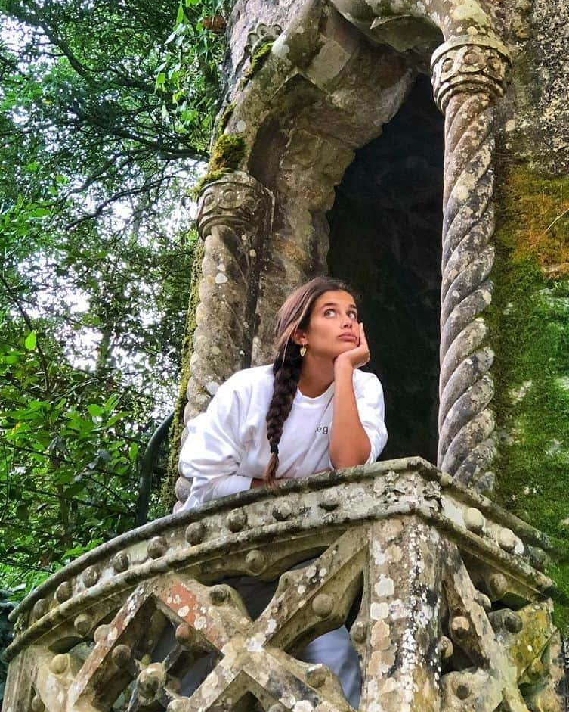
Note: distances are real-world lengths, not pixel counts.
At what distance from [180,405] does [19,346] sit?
2943 millimetres

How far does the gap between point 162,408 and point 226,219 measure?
3.43 meters

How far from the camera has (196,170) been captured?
10431 mm

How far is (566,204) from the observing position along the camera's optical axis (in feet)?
14.8

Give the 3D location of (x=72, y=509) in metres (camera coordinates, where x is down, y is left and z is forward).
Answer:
(0.87, 1.20, 7.56)

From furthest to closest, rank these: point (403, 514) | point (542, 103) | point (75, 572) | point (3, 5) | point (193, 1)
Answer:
point (3, 5)
point (193, 1)
point (542, 103)
point (75, 572)
point (403, 514)

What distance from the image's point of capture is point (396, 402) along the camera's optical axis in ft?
24.1

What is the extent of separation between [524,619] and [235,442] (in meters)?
0.97

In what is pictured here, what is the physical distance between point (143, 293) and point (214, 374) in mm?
4359

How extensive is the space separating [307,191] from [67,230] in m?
4.26

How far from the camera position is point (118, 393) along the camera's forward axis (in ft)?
26.4

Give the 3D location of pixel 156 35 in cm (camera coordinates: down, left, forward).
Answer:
(-244, 97, 999)

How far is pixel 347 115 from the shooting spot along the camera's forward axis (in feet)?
18.7

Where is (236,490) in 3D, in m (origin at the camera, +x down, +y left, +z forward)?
(0.39, 0.14, 3.81)

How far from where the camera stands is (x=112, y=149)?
33.0 feet

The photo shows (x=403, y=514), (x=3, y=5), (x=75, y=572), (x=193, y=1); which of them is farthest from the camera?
(x=3, y=5)

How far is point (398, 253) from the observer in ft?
24.5

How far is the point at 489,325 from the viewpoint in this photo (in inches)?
171

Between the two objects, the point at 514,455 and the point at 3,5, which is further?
the point at 3,5

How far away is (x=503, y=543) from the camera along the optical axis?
12.0ft

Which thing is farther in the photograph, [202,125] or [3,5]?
[3,5]

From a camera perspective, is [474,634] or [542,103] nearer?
[474,634]

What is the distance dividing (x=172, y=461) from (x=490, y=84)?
2.01m
